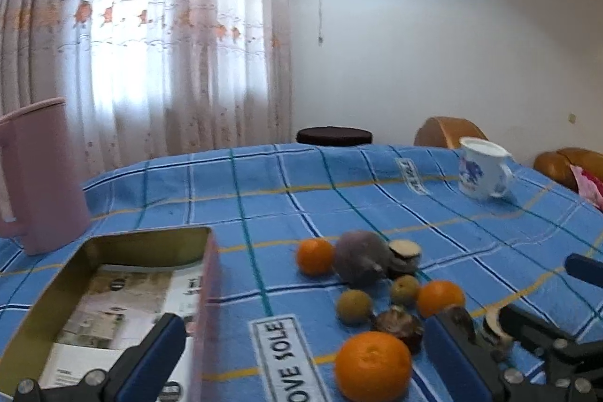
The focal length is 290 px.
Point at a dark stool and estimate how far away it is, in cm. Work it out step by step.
Location: (334, 135)
Edge pixels: (296, 135), (372, 137)
Span in pixels = sqrt((372 - 296)^2 + (137 - 135)^2) = 76 px
True span ≈ 58.0 cm
Distance = focal length * true span / span in pixels = 290 * 58.0 / 76 = 221.3 cm
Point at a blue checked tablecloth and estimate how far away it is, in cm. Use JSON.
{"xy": [265, 204], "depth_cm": 41.4}
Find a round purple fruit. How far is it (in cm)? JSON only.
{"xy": [361, 258], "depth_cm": 23.0}
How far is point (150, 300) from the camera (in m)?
0.23
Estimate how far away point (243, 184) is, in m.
0.45
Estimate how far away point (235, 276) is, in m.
0.26
